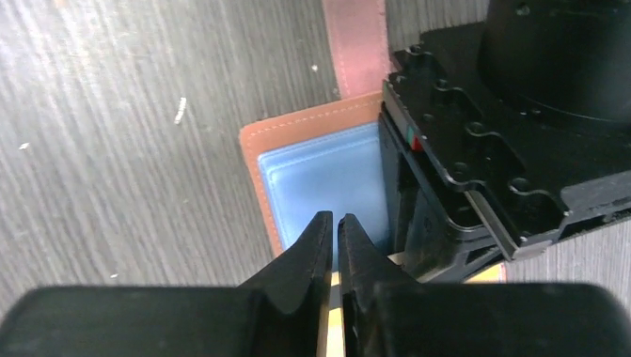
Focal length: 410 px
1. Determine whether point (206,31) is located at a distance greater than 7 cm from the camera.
yes
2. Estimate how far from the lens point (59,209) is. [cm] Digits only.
15.0
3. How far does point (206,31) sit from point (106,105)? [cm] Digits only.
4.2
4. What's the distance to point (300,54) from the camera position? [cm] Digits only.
14.9
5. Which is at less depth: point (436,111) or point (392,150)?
point (436,111)
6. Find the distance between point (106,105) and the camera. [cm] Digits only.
14.2
